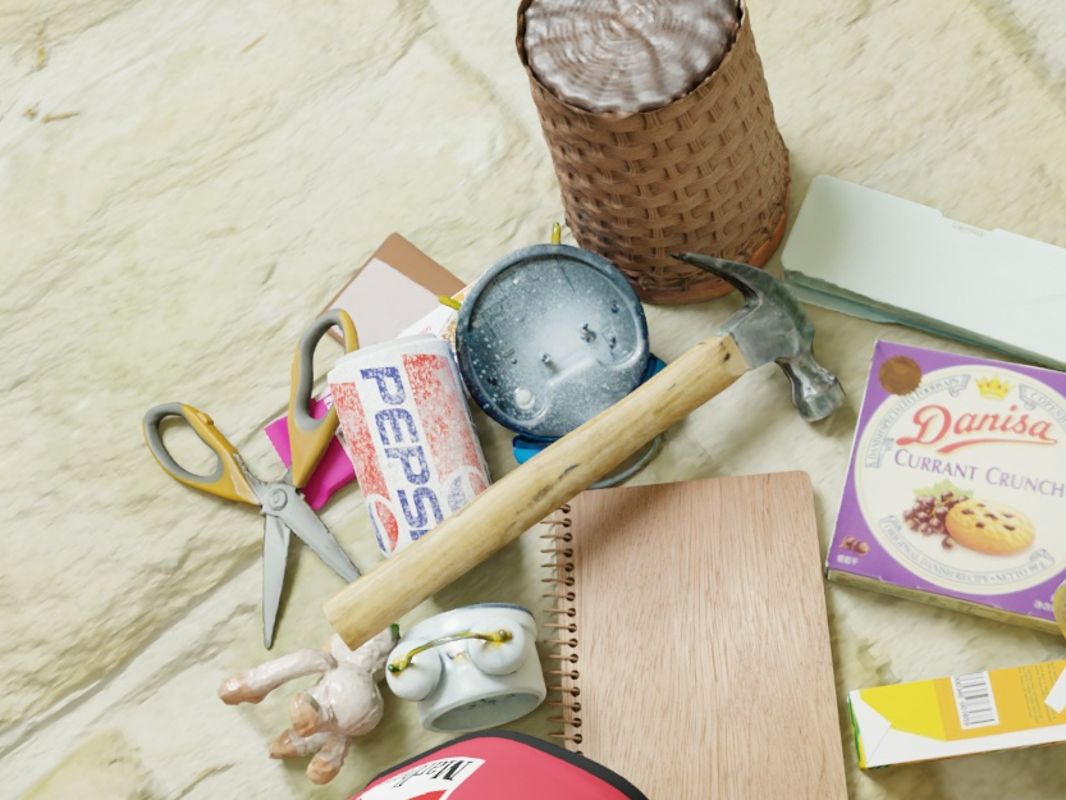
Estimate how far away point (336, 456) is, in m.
0.763
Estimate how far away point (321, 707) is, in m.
0.672
